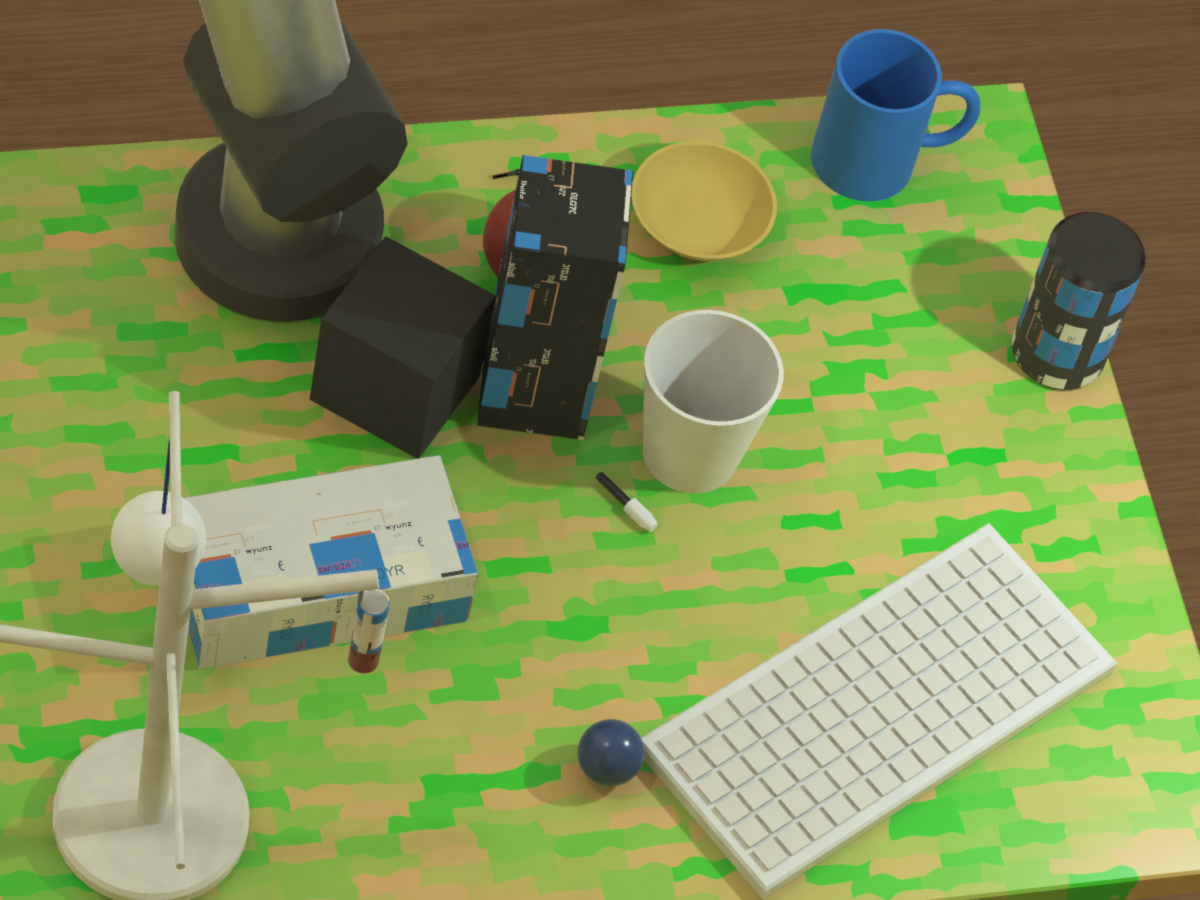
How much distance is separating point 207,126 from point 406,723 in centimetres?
147.1

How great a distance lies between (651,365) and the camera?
282.5 centimetres

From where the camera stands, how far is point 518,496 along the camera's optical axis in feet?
9.348

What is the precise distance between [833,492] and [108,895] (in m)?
0.572

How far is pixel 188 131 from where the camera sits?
161.53 inches

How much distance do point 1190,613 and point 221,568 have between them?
1461 millimetres

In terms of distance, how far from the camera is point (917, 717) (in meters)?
2.779

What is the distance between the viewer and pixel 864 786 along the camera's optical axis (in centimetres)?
274.2

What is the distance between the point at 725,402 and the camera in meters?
2.882

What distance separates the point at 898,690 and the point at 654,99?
1508 mm

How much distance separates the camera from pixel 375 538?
2.746 metres

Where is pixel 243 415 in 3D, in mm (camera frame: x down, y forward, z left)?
(-23, 2855, 235)

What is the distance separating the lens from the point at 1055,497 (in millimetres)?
2909

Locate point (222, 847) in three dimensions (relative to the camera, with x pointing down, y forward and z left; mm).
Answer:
(244, 2658, 231)

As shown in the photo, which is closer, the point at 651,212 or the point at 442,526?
the point at 442,526

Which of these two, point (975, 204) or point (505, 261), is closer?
point (505, 261)
